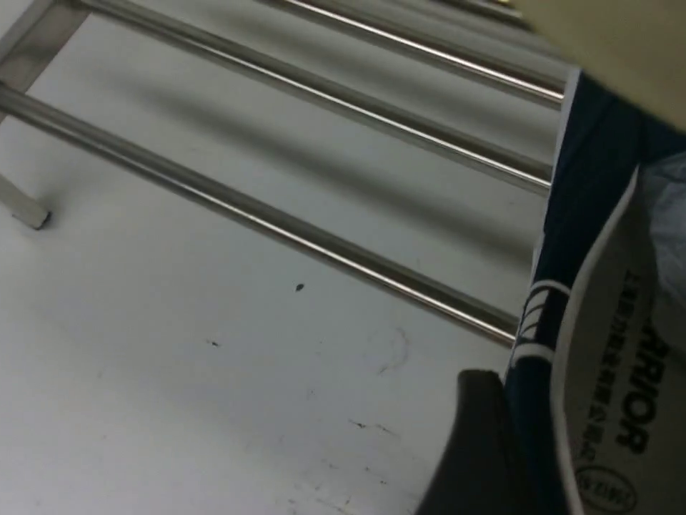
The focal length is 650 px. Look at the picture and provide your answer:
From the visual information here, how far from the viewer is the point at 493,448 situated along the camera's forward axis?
0.306ft

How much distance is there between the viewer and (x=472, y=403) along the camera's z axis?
0.346 feet

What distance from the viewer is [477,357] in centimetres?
26.4

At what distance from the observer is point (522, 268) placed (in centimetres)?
27.5

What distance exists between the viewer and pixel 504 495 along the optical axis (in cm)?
8.4
